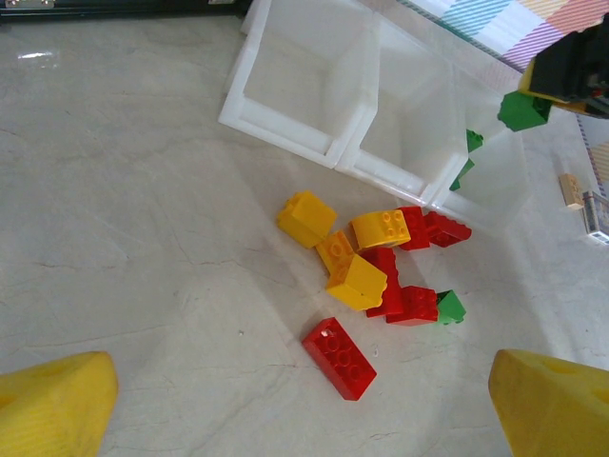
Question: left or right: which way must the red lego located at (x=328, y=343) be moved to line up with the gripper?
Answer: Left.

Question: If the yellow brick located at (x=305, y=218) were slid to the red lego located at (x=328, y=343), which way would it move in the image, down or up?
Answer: Down.

